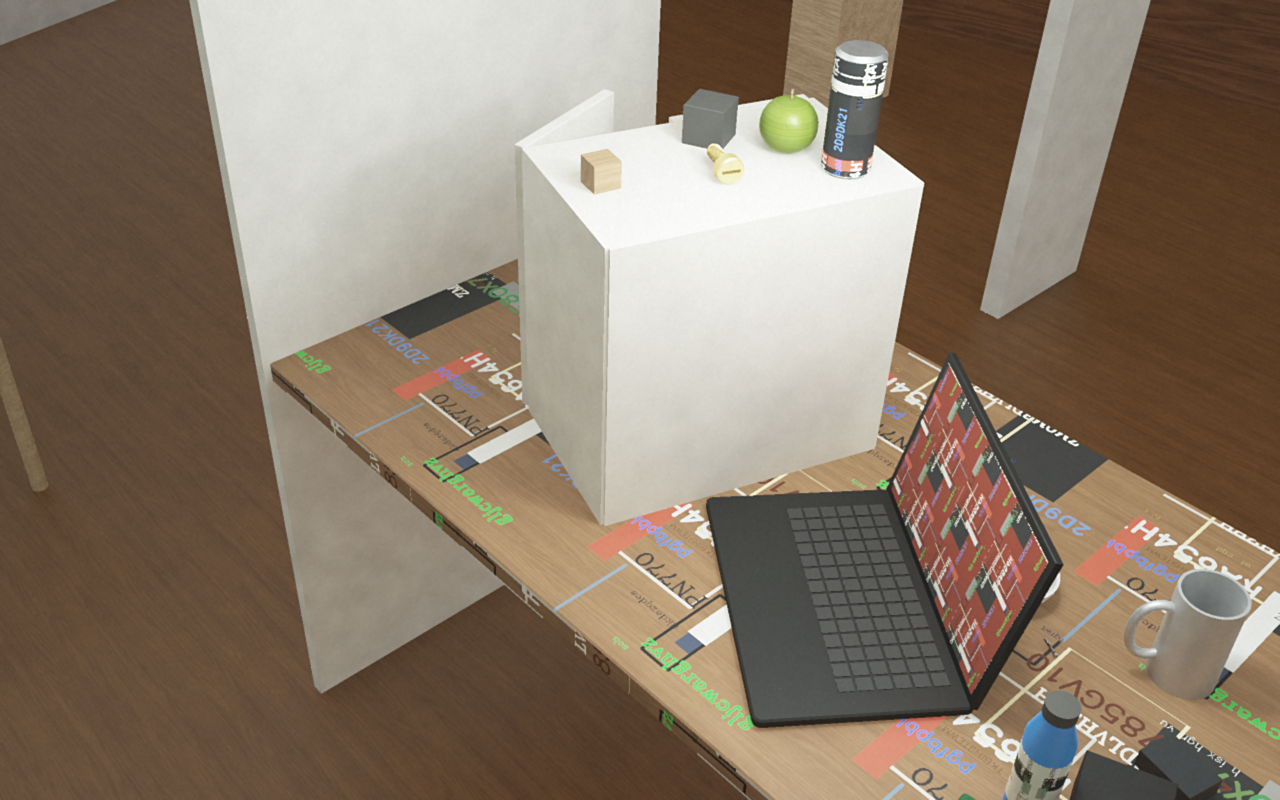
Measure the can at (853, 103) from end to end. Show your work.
Actual size ≈ 13.9 cm
Endpoints: (842, 178), (863, 40)
Size in the image = √((863 - 842)² + (178 - 40)²) = 140 px
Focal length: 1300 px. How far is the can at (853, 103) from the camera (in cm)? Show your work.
Distance = focal length × actual size / size in the image = 1300 × 13.9 / 140 = 129.1 cm
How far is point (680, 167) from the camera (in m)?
1.37
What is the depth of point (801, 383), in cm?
144.8
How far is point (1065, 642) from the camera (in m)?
1.33
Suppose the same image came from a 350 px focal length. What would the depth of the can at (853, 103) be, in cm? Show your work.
Distance = focal length × actual size / size in the image = 350 × 13.9 / 140 = 34.8 cm
